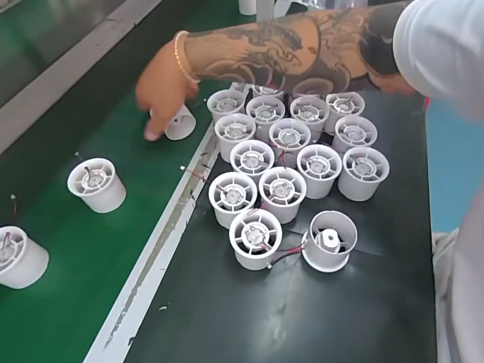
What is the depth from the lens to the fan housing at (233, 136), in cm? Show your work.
Opposite edges: (252, 118), (219, 152)
Actual size across the line of sight ~ 6.9 cm
Size in pixels = sqrt((252 - 219)**2 + (152 - 118)**2) = 47 px
Focal length ~ 300 px
Depth = focal length * actual size / size in pixels = 300 * 6.9 / 47 = 44.0 cm
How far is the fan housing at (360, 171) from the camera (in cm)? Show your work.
Opposite edges: (362, 146), (362, 201)
Actual size across the line of sight ~ 7.5 cm
Size in pixels = 201 - 146 = 55 px
Depth = focal length * actual size / size in pixels = 300 * 7.5 / 55 = 40.9 cm
